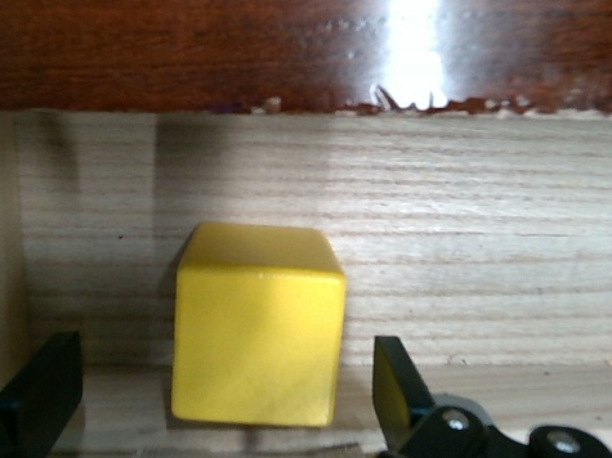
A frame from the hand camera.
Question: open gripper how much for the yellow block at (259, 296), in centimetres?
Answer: Probably around 4.9 centimetres.

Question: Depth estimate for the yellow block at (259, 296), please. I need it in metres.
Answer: The yellow block at (259, 296) sits about 0.143 metres away.

